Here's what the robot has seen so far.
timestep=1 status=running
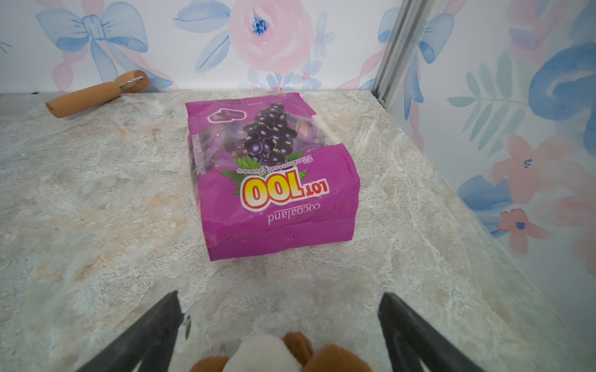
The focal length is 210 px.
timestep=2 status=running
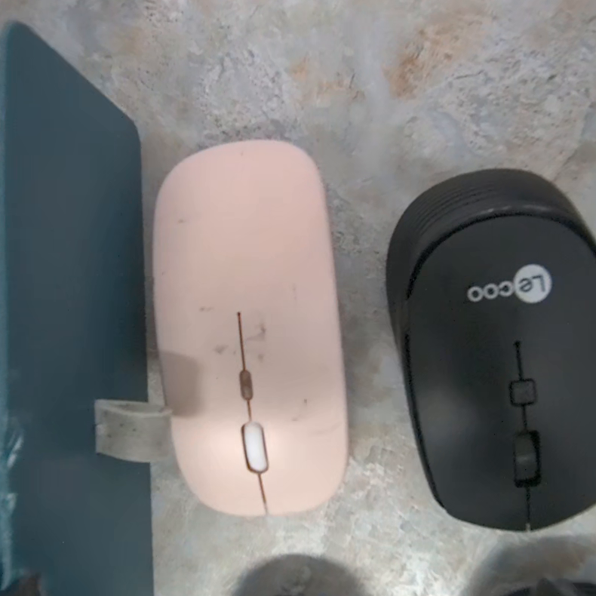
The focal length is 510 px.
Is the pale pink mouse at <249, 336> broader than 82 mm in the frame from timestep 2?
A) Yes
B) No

B

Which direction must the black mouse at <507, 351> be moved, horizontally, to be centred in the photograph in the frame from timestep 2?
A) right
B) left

B

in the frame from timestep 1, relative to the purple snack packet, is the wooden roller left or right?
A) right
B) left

B

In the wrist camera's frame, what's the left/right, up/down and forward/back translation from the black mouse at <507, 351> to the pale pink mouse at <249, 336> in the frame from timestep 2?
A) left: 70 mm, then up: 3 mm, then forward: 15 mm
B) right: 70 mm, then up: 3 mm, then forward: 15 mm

A

